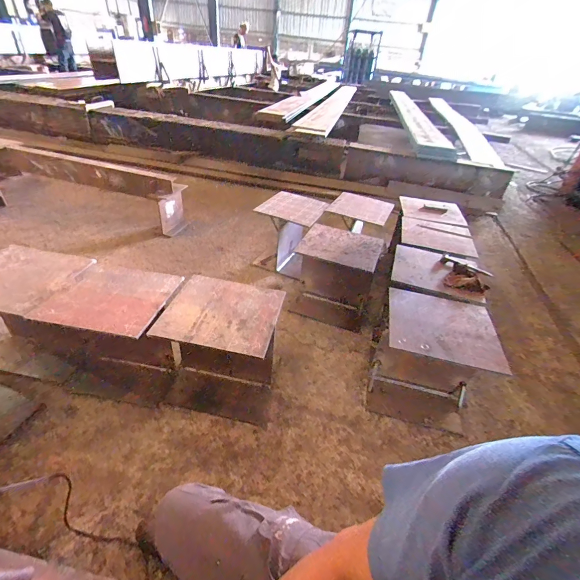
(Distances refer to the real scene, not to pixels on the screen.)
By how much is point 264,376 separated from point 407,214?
63.75 inches

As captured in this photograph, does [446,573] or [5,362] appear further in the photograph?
[5,362]

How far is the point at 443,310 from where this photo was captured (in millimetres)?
1379

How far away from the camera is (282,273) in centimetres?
228.0

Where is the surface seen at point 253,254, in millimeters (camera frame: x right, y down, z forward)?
(-273, -269, 2445)

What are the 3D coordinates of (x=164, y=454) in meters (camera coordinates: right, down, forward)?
(-0.461, 0.606, 1.191)

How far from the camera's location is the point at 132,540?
1000 millimetres

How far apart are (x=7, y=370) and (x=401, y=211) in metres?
2.492

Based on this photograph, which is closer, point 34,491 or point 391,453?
point 34,491

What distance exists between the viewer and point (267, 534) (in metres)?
0.505

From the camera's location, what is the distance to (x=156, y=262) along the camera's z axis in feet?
7.027

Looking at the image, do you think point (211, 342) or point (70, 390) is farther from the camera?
point (70, 390)

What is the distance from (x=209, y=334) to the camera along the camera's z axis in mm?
1140

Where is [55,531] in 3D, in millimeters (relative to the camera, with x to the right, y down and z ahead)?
(-720, 739, 992)

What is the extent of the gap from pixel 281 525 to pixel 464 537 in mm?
407

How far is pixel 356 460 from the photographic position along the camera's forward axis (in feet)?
4.169

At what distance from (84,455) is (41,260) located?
85.2cm

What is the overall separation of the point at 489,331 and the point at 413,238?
0.857 metres

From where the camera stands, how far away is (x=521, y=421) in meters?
1.597

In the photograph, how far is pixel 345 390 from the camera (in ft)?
5.000

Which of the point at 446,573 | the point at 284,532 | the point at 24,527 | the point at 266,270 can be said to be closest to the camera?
the point at 446,573

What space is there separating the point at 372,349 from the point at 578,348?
1.386 metres

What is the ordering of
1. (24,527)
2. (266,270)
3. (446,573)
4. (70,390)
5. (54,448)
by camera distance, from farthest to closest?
(266,270) → (70,390) → (54,448) → (24,527) → (446,573)
